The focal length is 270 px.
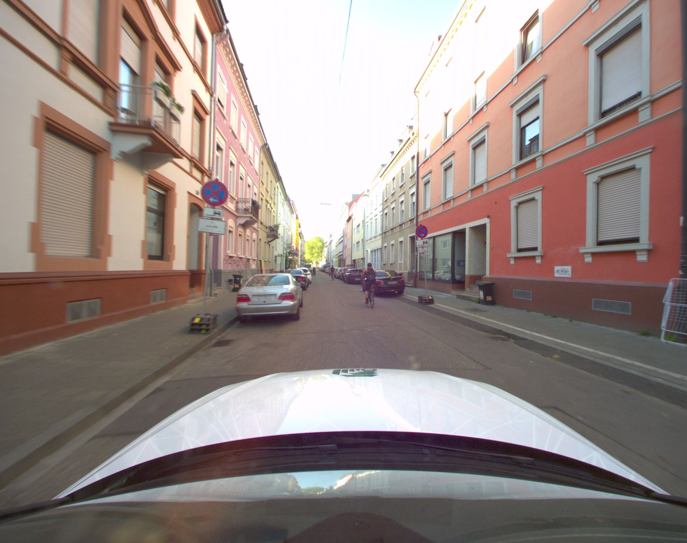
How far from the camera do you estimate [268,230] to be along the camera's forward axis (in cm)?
2830

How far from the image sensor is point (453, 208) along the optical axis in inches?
563

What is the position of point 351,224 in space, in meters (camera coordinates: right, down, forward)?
(1.58, -8.84, 51.83)

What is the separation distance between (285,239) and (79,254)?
3995 cm

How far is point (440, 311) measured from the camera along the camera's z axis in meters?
9.95

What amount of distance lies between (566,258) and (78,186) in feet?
40.0

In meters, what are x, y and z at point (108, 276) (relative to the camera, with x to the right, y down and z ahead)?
(-5.18, 0.10, 6.21)

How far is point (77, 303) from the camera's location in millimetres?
5443

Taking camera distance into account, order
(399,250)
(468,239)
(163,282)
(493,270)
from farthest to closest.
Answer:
(399,250)
(468,239)
(493,270)
(163,282)

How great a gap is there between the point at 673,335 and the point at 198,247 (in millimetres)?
14135

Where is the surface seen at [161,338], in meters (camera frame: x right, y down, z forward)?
(-3.64, 1.33, 5.64)

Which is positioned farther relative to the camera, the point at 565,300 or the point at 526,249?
the point at 526,249

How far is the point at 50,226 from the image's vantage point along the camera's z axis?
511 cm

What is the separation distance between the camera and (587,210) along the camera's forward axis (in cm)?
723

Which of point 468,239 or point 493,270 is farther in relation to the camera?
point 468,239

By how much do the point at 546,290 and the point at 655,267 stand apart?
9.12 ft

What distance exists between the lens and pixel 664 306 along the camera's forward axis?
5396 mm

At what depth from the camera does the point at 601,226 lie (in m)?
7.01

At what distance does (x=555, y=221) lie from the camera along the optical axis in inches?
325

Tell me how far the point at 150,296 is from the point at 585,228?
12197 mm

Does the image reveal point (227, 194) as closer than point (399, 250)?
Yes

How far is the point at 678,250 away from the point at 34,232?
38.9 ft

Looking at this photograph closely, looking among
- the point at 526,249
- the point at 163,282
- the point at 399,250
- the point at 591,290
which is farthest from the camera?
the point at 399,250
